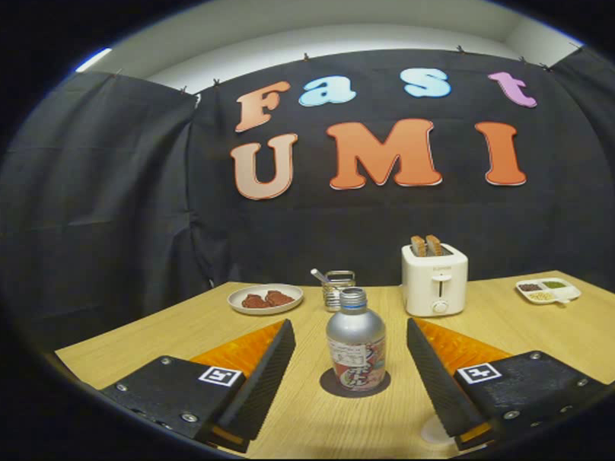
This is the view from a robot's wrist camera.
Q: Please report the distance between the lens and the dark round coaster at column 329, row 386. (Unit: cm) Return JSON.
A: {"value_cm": 27.4}
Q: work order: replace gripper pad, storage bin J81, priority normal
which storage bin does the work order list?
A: bin J81
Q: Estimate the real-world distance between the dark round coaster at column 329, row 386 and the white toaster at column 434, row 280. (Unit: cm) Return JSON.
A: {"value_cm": 28.6}
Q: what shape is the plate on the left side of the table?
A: it's round.
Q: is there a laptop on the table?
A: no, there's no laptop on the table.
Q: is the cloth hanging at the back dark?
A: yes, the cloth at the back is black.
